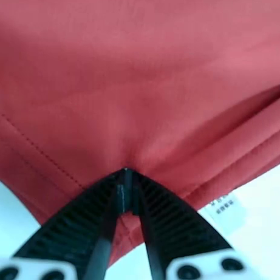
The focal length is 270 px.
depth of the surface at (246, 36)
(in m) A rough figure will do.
0.12 metres
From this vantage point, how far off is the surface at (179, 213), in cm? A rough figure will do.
10 centimetres
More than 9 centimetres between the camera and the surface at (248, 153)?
yes
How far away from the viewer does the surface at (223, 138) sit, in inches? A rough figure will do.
5 inches
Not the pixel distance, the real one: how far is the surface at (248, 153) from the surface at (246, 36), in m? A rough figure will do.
0.06 metres
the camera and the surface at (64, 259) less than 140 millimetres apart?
yes
